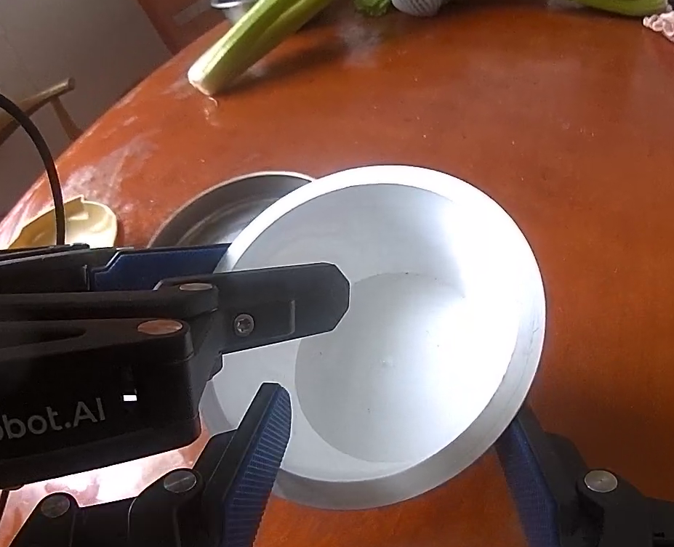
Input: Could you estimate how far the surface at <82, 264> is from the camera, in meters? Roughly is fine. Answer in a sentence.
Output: The surface at <82, 264> is at a depth of 0.13 m.
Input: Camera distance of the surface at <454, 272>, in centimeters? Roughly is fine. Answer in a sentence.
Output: Looking through the camera, the surface at <454, 272> is about 15 cm away.
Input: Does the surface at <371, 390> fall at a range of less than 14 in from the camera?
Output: Yes.
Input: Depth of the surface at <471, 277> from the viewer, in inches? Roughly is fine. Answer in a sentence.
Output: The range from the camera to the surface at <471, 277> is 6 in.
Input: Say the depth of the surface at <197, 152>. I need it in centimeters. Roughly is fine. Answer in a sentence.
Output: Looking through the camera, the surface at <197, 152> is about 37 cm away.
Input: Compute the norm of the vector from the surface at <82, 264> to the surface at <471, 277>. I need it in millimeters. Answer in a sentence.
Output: In the real scene, the surface at <82, 264> and the surface at <471, 277> are separated by 129 mm, point to point.
